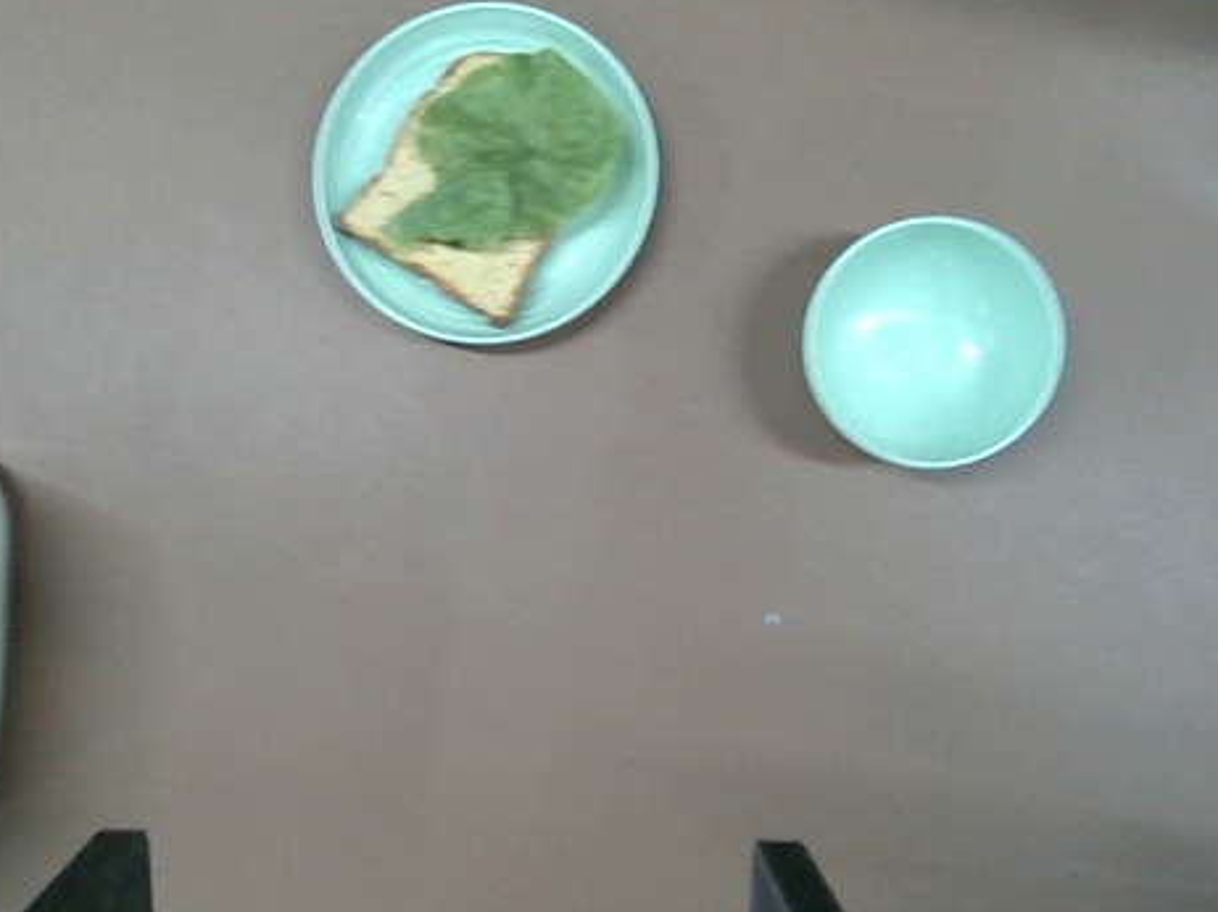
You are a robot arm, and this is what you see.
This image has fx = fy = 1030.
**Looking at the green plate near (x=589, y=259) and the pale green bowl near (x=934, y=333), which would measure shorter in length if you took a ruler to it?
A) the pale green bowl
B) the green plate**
A) the pale green bowl

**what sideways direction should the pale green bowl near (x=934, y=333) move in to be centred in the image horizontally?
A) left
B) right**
A) left

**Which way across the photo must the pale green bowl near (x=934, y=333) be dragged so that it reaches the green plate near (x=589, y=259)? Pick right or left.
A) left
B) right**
A) left

